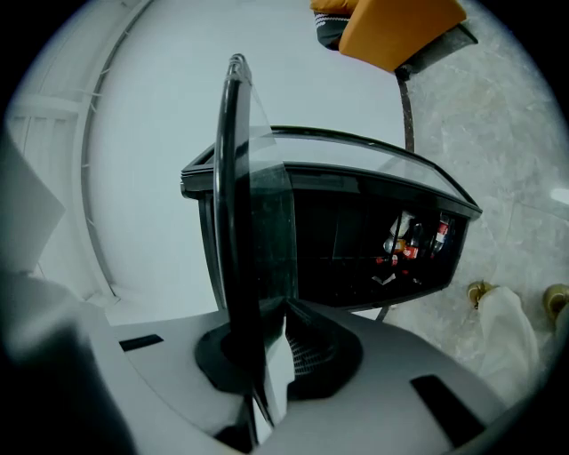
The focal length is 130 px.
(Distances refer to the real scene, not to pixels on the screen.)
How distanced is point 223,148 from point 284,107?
70.2cm

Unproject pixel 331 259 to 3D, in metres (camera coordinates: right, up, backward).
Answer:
(0.223, -0.145, -0.620)

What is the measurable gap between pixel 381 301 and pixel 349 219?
1.135 ft

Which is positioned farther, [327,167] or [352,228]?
[352,228]

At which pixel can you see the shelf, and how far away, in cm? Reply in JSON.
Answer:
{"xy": [342, 240], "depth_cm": 59.1}

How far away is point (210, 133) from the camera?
555 mm

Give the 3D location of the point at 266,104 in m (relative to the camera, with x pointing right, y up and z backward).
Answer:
(-0.089, 0.595, -0.501)

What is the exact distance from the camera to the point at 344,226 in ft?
1.860

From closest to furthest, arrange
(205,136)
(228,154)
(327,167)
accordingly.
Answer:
(228,154), (327,167), (205,136)

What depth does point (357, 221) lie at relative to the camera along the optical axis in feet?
1.826

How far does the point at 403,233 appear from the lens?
47.3 centimetres

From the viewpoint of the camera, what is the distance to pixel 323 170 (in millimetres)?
212

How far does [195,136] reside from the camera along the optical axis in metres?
0.554

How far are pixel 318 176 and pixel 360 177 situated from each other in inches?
3.06

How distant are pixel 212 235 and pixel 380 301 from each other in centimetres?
54.0

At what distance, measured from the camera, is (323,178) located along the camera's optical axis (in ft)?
0.721

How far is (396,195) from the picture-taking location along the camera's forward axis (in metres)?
0.231
